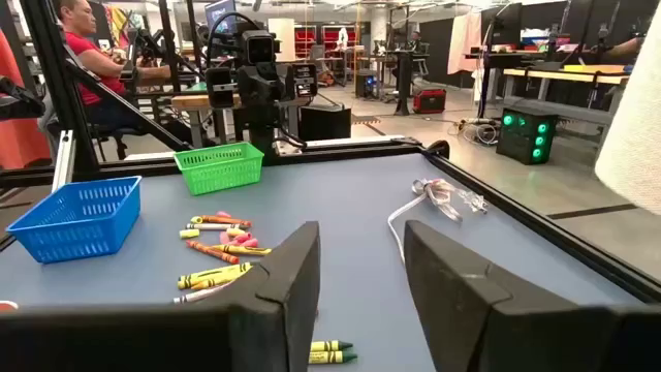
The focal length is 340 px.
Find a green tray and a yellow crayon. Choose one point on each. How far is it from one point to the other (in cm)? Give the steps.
Green tray: pixel (221, 166), depth ≈ 60.0 cm
Yellow crayon: pixel (234, 249), depth ≈ 42.3 cm
Difference in the image plane ≈ 13.5 cm
Depth difference = 60.0 - 42.3 = 17.7 cm
Straight-line distance = √(difference in the image plane² + depth difference²) = √(13.5² + 17.7²) = 22.3 cm
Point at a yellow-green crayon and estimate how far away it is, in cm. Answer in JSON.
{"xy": [320, 357], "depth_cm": 27.7}
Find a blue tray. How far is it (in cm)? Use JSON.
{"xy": [74, 227], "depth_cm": 39.8}
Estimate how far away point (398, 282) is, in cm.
37.0
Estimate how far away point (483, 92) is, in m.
3.698
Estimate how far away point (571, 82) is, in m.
2.942
